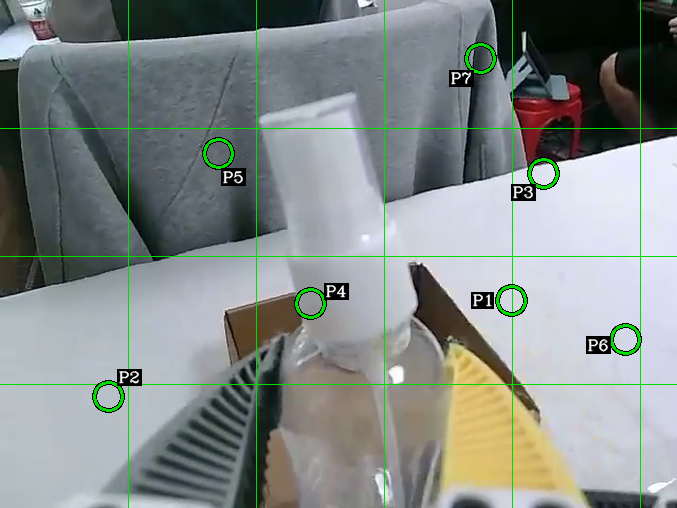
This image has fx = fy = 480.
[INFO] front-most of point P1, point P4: point P4
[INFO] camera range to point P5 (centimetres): 50.4
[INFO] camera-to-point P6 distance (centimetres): 36.7
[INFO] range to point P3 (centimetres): 55.8
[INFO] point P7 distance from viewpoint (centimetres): 53.3
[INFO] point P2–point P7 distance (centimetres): 49.4
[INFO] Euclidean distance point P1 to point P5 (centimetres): 32.5
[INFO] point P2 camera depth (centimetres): 35.9
